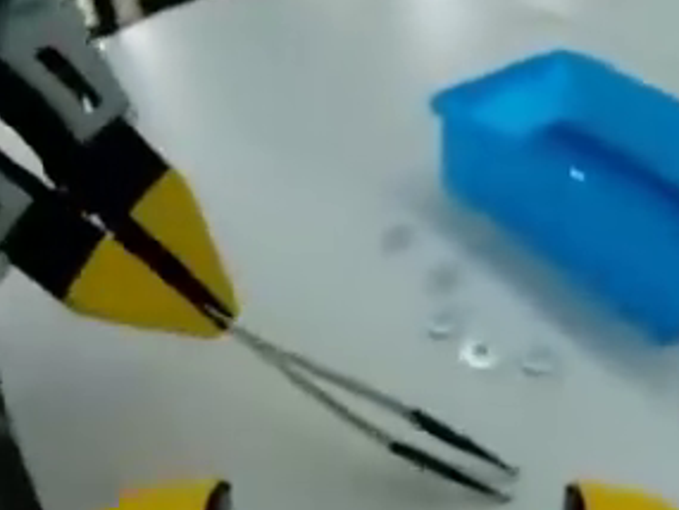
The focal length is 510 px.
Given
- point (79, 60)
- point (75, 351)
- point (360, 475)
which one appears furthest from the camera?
point (75, 351)

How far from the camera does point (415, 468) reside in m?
0.172

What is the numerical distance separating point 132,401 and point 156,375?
1.7 centimetres

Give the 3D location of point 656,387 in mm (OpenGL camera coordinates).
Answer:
(130, -57, -175)

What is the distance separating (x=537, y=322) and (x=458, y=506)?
91 millimetres

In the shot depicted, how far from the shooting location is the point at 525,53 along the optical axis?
0.414 metres

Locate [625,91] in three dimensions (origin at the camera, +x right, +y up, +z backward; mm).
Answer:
(164, 95, -247)

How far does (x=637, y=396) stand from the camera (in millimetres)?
175

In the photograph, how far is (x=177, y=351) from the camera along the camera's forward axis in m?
0.226

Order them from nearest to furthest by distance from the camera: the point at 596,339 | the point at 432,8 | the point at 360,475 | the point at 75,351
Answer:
the point at 360,475
the point at 596,339
the point at 75,351
the point at 432,8

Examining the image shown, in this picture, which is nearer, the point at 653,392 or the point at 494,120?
the point at 653,392

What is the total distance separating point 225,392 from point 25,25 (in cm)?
16.0

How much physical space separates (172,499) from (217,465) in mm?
100

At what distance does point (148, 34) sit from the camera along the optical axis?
23.88 inches

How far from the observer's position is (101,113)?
13.2 cm

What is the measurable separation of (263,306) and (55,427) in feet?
0.392

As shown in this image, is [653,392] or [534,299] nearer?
[653,392]

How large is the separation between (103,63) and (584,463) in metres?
0.213

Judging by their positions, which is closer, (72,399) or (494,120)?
(72,399)

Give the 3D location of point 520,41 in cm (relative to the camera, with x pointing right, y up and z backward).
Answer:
(17.3, 20.9, -43.8)

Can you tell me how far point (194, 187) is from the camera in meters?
0.321

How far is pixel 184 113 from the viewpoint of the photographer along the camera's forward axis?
403 millimetres

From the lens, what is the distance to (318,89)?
1.313ft
